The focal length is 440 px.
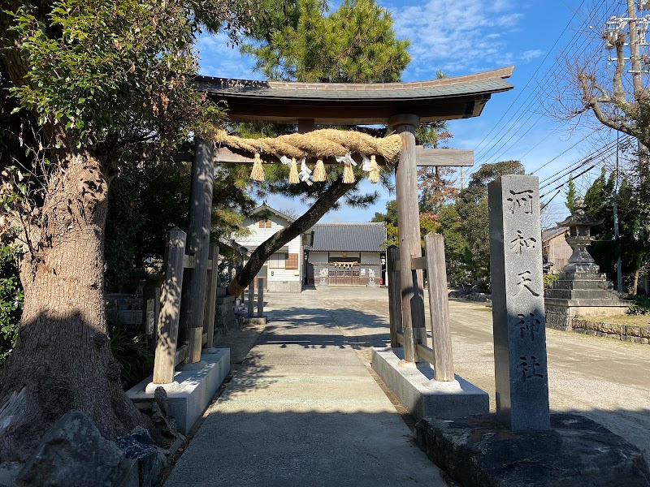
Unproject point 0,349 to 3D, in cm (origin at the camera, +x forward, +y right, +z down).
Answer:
(409, -305, 100)

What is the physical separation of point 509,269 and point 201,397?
324cm

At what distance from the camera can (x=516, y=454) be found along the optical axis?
2730mm

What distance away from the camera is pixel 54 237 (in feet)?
11.3

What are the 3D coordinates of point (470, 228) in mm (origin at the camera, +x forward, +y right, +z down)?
(23328, 7811, -805)

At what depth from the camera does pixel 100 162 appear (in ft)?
12.2

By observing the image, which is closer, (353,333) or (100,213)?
(100,213)

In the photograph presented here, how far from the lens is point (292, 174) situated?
5602mm

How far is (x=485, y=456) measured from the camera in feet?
9.11

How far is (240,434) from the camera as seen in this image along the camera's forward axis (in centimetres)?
395

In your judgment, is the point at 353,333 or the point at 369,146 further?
the point at 353,333

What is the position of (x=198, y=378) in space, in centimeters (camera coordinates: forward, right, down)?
(461, -134, 143)

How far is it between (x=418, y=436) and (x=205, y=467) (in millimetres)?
1767

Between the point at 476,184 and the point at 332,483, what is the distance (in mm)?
29298

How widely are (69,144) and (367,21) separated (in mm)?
7400

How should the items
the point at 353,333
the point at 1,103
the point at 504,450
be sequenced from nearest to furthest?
1. the point at 504,450
2. the point at 1,103
3. the point at 353,333

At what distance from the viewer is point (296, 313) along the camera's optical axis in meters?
16.5

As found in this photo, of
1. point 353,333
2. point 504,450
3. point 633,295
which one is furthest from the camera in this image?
point 633,295

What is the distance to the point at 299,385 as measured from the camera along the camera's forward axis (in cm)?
572

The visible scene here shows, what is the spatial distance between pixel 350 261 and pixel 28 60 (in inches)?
1460

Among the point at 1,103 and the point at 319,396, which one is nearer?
the point at 1,103

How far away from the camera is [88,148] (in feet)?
11.8

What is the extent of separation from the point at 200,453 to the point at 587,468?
2738 mm
